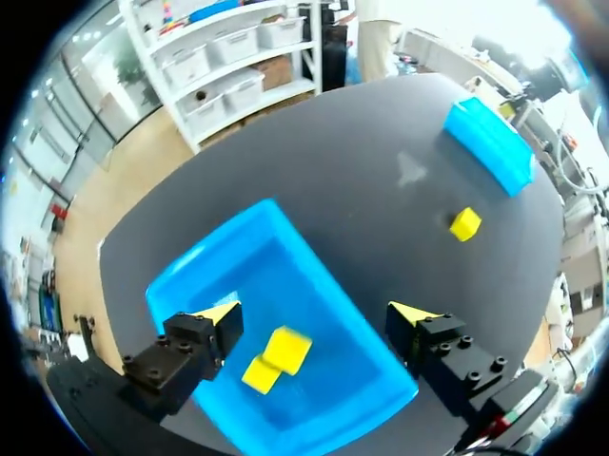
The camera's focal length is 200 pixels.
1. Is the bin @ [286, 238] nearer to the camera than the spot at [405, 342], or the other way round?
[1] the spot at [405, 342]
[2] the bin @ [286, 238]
1
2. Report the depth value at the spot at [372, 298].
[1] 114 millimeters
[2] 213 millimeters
2
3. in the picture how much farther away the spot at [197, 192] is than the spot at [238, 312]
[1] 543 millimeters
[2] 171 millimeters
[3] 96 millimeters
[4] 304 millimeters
2
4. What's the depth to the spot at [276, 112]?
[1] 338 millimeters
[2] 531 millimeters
1
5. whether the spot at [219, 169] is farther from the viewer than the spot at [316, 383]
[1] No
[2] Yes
2
